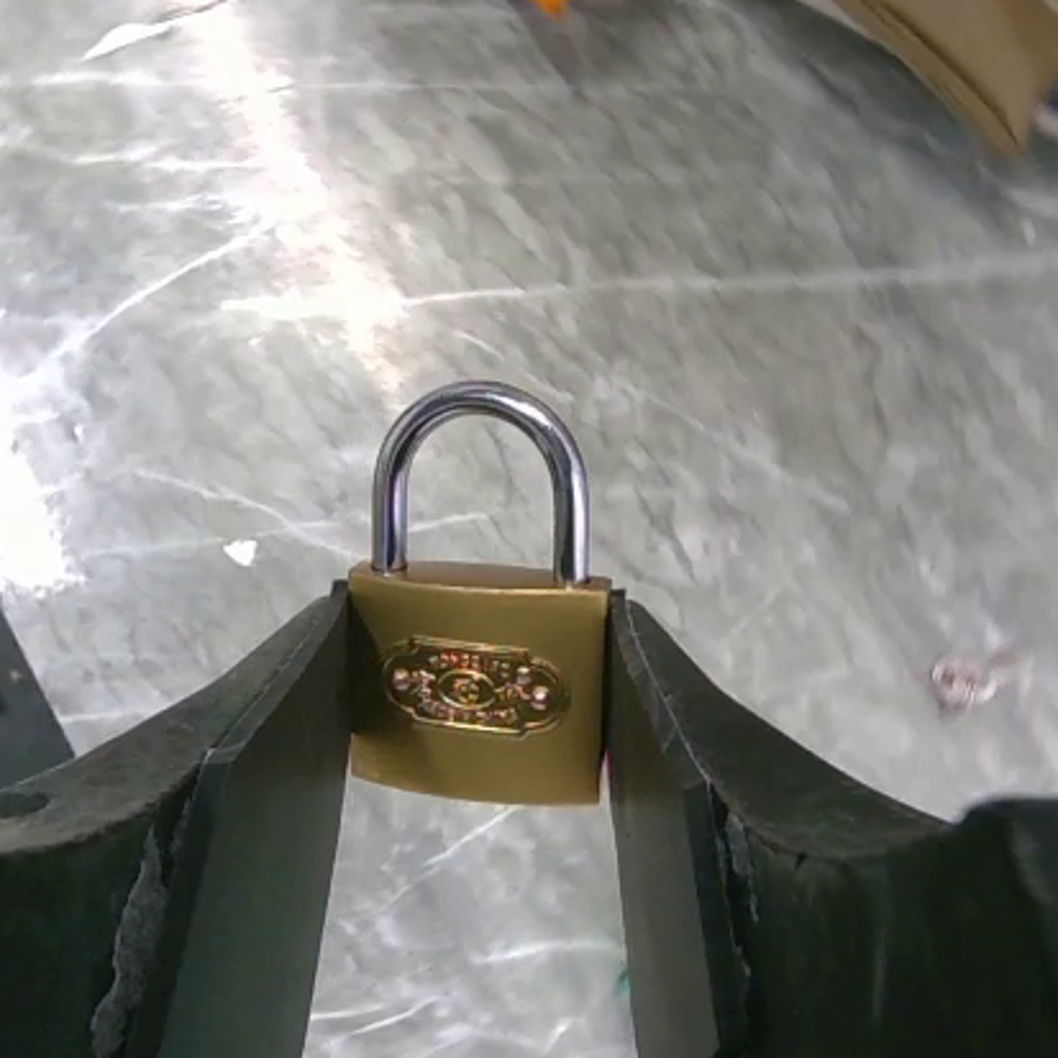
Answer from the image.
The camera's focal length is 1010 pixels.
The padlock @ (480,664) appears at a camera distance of 13.6 centimetres.
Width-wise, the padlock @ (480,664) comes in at 3.5 centimetres.
